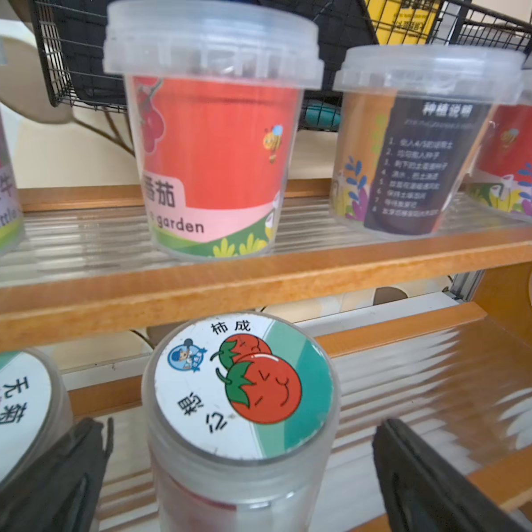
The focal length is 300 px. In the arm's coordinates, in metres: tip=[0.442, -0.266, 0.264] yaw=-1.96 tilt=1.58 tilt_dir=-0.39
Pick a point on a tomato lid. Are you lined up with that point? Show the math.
Tomato lid: pixel (240, 392)
Where the gripper would land, going straight down: (239, 453)
Offset right in the image ≈ 0.000 m
Offset up in the image ≈ 0.022 m
Image right, in the arm's axes = (cos(yaw), sin(yaw)) = (cos(-1.96), sin(-1.96)) = (-0.379, -0.925)
Image up, in the arm's axes = (-sin(yaw), cos(yaw)) = (0.925, -0.379)
Move = offset right · image right + offset up · image up = 0.000 · (-0.379, -0.925) + 0.022 · (0.925, -0.379) = (0.020, -0.008) m
Goal = tip + move = (0.442, -0.266) + (0.020, -0.008) = (0.462, -0.274) m
Length of the move = √(0.020² + (-0.008)²) = 0.022 m
Lined up (within 0.02 m)? 0.022 ≥ 0.02, so no
